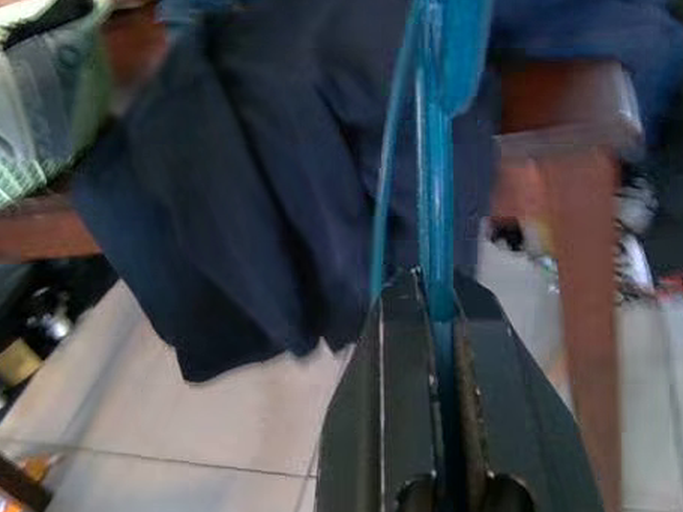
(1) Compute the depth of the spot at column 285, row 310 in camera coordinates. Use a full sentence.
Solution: The spot at column 285, row 310 sits 0.429 metres from the camera.
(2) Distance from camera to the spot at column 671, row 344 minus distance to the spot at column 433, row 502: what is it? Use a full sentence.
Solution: The front-to-back separation from the spot at column 433, row 502 back to the spot at column 671, row 344 is 0.835 metres.
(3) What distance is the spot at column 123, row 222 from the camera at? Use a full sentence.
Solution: The camera's distance to the spot at column 123, row 222 comes out to 0.443 metres.
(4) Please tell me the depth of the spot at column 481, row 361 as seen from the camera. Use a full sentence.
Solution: The camera's distance to the spot at column 481, row 361 comes out to 0.078 metres.
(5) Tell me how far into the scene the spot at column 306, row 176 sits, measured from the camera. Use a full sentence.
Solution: Relative to the camera, the spot at column 306, row 176 sits at a depth of 0.382 metres.
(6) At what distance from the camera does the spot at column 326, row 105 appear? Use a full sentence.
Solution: The distance between the lens and the spot at column 326, row 105 is 0.358 metres.
